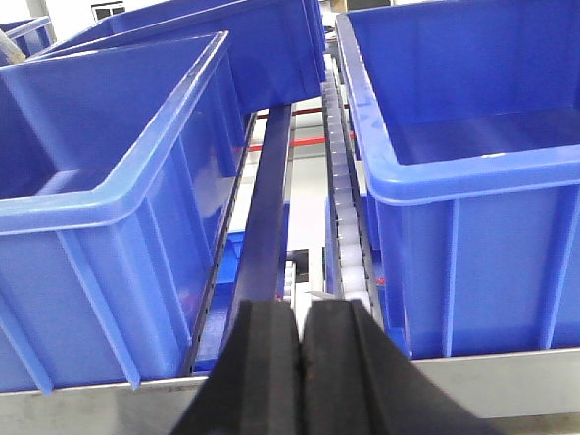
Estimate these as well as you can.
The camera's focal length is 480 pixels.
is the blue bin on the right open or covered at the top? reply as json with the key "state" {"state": "open"}
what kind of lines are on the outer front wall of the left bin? raised vertical ribs
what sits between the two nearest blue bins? long dark and metal rails run between the two nearest blue bins.
Estimate the camera's range to point (122, 28). 946 mm.
Could you work out the distance between the rail located at (534, 384) and point (497, 410)? 34 mm.
How far off is point (530, 59) from point (416, 173)? 489 mm.
Please determine how far apart point (263, 3) and point (20, 80) are. 351 mm.
